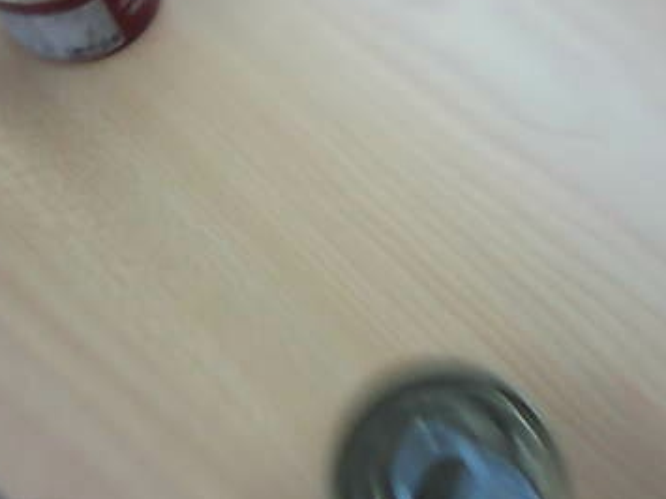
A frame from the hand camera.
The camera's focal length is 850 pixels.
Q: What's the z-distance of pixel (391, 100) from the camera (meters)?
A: about 0.275 meters
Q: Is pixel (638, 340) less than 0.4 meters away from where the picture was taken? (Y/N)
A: Y
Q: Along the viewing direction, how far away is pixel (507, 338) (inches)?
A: about 9.7 inches
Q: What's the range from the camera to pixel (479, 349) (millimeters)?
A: about 246 millimeters
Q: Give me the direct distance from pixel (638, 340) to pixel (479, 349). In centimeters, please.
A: about 4.6 centimeters
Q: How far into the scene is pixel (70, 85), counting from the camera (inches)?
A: about 11.3 inches
